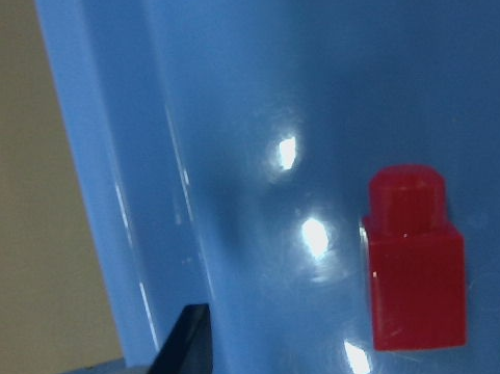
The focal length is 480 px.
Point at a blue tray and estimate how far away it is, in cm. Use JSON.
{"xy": [258, 49], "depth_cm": 17.9}
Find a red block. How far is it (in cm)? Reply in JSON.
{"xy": [415, 246], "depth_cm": 15.9}
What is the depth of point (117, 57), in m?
0.162
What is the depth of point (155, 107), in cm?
17.6
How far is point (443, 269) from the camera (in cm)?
15.9
